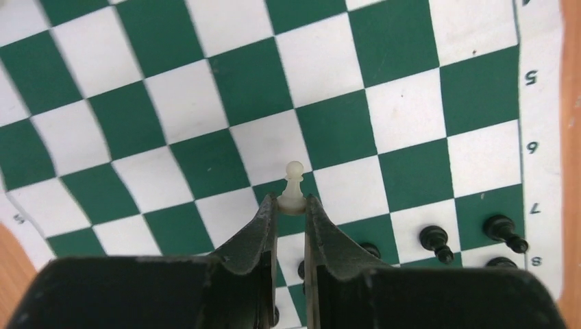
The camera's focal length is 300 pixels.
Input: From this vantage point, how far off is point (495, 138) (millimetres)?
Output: 156mm
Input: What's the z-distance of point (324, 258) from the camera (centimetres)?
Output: 7.6cm
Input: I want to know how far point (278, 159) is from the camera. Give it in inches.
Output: 6.6in
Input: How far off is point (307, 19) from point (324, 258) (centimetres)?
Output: 11.6cm
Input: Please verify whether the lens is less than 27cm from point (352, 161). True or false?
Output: true
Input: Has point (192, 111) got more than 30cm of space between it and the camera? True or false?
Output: false
